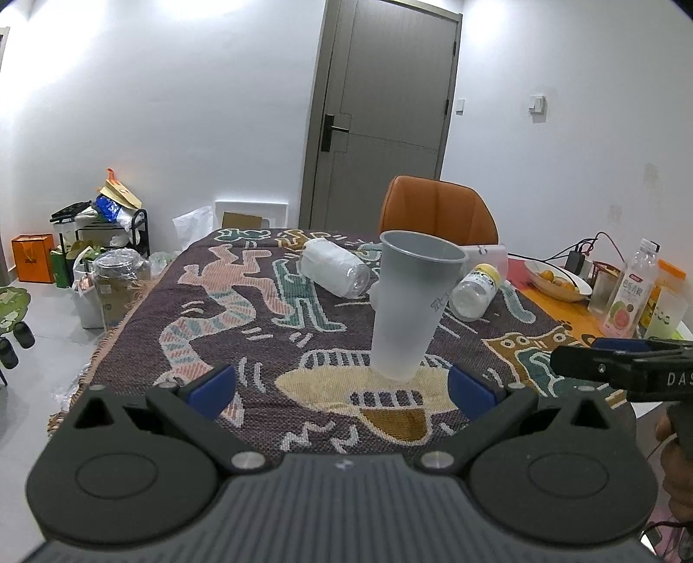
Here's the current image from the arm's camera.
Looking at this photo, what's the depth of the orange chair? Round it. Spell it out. one hundred eleven centimetres
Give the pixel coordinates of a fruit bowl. (559, 282)
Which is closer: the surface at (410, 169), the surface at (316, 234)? the surface at (316, 234)
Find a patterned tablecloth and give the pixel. (243, 321)
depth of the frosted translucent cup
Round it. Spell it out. twenty-nine centimetres
